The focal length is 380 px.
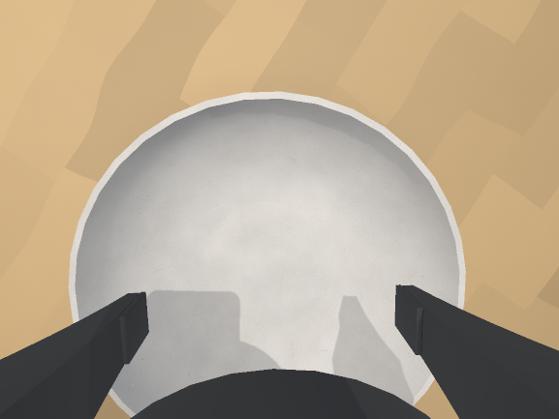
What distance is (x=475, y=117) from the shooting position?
0.217 m

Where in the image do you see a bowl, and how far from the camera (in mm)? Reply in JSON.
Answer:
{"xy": [266, 246], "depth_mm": 222}

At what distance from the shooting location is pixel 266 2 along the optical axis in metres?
0.202

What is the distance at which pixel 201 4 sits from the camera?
20.1 cm

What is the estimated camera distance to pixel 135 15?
20.1 centimetres

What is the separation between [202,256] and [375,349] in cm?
11.2

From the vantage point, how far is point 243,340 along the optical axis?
231 mm

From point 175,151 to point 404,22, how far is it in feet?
0.463

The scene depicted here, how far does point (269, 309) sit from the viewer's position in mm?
229

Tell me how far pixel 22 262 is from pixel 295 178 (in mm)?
167

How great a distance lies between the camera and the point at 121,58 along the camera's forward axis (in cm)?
20.4

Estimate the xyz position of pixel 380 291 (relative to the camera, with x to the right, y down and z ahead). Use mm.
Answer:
(58, 47, 219)

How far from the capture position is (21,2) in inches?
7.78

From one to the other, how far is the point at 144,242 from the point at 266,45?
0.413 ft

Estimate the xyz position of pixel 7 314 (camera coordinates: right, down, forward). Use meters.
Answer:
(-0.164, 0.063, 0.228)

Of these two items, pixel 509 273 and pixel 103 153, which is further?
pixel 509 273

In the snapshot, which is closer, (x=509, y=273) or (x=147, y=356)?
(x=147, y=356)
